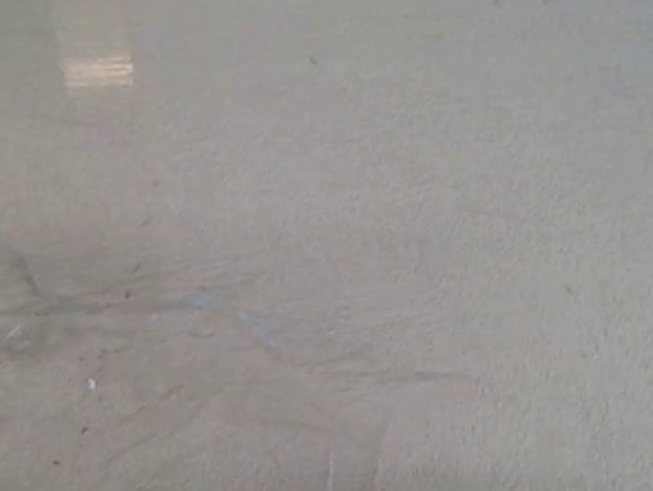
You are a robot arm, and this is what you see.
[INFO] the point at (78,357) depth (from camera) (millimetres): 200
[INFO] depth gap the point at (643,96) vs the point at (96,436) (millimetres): 95
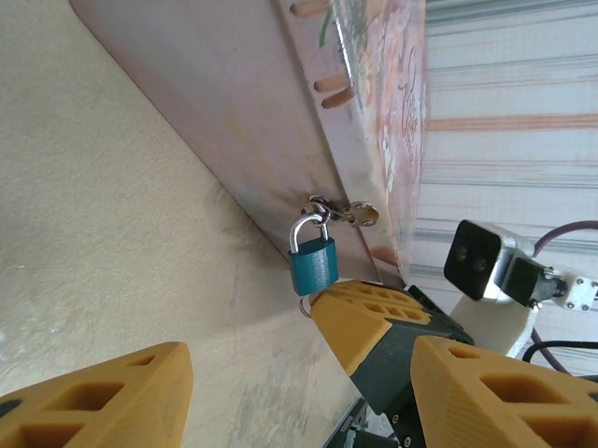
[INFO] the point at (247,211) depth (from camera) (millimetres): 217
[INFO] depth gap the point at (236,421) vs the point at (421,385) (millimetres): 141
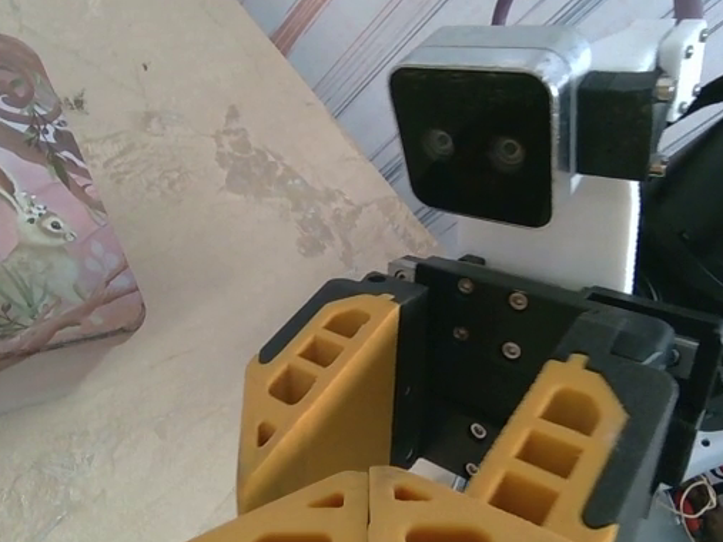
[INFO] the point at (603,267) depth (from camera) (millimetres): 155
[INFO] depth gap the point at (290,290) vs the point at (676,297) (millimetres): 294
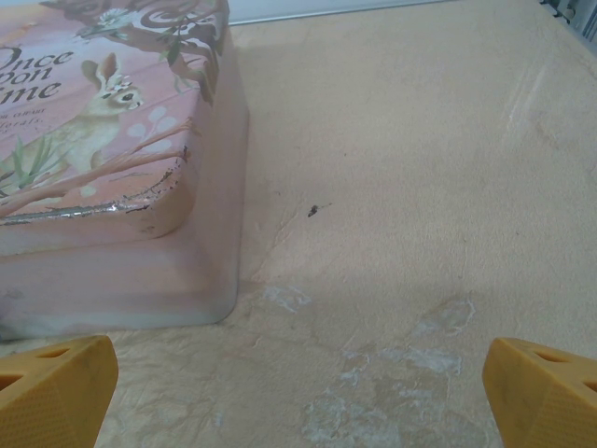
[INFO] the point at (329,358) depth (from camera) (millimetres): 157
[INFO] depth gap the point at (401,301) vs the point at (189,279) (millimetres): 29
